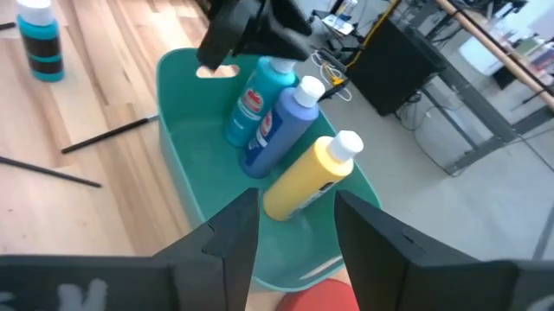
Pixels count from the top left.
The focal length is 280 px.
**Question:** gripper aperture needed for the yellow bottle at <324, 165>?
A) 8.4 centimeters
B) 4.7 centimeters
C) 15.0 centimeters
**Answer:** B

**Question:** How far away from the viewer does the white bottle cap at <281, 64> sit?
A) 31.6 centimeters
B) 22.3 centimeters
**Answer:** A

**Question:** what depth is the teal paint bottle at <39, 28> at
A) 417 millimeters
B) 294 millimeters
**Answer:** B

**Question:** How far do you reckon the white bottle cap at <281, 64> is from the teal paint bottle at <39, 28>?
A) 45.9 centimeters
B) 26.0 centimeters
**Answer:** B

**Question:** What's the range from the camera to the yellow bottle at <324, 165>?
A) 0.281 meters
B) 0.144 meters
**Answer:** A

